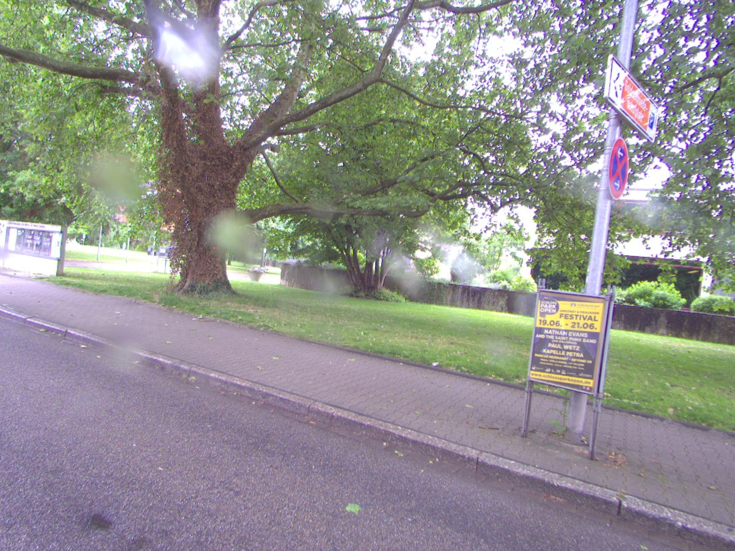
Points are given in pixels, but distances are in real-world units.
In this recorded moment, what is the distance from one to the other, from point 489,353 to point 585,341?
4.76 metres

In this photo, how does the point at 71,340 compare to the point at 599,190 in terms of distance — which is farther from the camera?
the point at 71,340

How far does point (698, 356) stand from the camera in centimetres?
1322

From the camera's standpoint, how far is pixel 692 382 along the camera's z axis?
28.6 ft

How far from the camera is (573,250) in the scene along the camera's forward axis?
16447mm

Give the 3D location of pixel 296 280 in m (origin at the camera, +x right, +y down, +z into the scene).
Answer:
(-4.74, 0.35, 29.92)

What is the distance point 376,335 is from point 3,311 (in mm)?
7692

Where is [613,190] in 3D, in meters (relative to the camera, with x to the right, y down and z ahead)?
(2.44, -0.81, 4.65)

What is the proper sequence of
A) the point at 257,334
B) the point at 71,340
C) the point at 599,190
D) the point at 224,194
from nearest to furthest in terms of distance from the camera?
the point at 599,190 → the point at 71,340 → the point at 257,334 → the point at 224,194

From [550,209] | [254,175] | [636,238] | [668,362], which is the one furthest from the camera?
[254,175]

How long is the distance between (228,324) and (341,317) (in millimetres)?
3912

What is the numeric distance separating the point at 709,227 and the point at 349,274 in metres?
17.8

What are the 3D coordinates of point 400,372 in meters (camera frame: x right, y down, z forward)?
(0.53, 1.49, 7.25)

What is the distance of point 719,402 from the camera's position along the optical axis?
22.8 ft

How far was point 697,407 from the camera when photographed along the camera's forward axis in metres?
6.49

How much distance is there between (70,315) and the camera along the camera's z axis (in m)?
9.06

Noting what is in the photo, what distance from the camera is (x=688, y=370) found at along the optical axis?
10.7 meters

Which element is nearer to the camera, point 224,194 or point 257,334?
point 257,334

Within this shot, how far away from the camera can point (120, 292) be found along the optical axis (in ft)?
41.0

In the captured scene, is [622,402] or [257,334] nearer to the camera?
[622,402]

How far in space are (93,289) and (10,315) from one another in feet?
14.4

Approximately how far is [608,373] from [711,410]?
3289 millimetres

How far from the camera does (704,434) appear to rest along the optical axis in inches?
224
